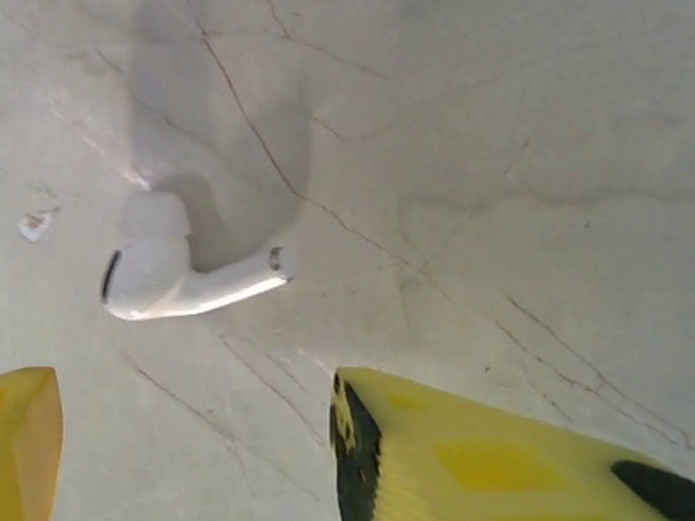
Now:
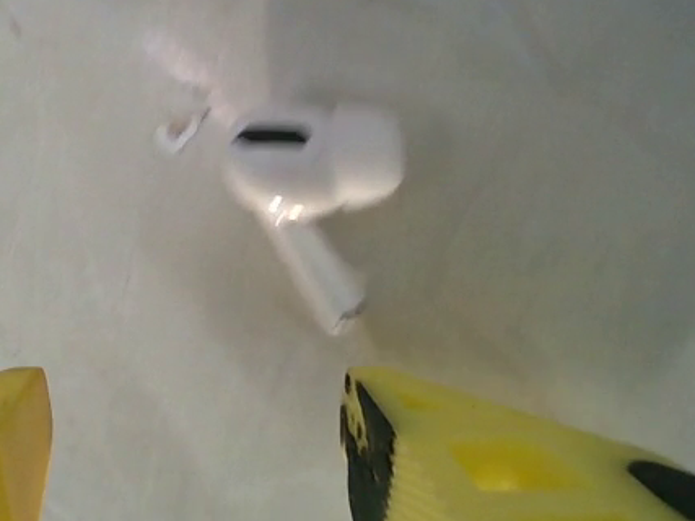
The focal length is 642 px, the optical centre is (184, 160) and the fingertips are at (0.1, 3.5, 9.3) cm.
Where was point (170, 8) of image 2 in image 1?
[26, 129]
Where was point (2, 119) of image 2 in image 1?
out of view
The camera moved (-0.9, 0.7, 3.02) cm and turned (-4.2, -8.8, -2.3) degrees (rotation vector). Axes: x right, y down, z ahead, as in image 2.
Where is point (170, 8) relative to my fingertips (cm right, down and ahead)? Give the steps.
In image 1: (26, 129)
Lens distortion: small
Without the rotation = (26, 129) rotated by (4.2, 8.8, 2.3) degrees = (129, 79)
Parallax in y = 79 - 8 = 71 px
Pixels from centre = 79 - 160 = -81 px
Depth = (focal length * move down - pixels from centre * move ahead) / parallax = (642 * 0.7 - (-81) * 3.02) / 71 = (449.4 - (-244.62)) / 71 = 694.02 / 71 = 9.8 cm
Right of the camera = (x - centre x) * depth / focal length = (170 - 184) * 9.8 / 642 = -0.2 cm
Down from the camera = (y - centre y) * depth / focal length = (8 - 160) * 9.8 / 642 = -2.3 cm
From the fingertips = (right, down, depth) - fingertips = (-0.2, -2.3, 9.8) - (0.1, 3.5, 9.3) = (-0.3, -5.8, 0.5) cm
Between the fingers? no
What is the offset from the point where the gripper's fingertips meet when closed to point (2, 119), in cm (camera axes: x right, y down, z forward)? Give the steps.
In image 1: out of view, so can't triangulate
Depth by eye ≈ 12.6 cm
Right of the camera = (x - centre x) * depth / focal length = (2 - 184) * 12.6 / 642 = -3.6 cm
Down from the camera = (y - centre y) * depth / focal length = (119 - 160) * 12.6 / 642 = -0.8 cm
From the fingertips = (right, down, depth) - fingertips = (-3.6, -0.8, 12.6) - (0.1, 3.5, 9.3) = (-3.7, -4.3, 3.3) cm
Between the fingers? no
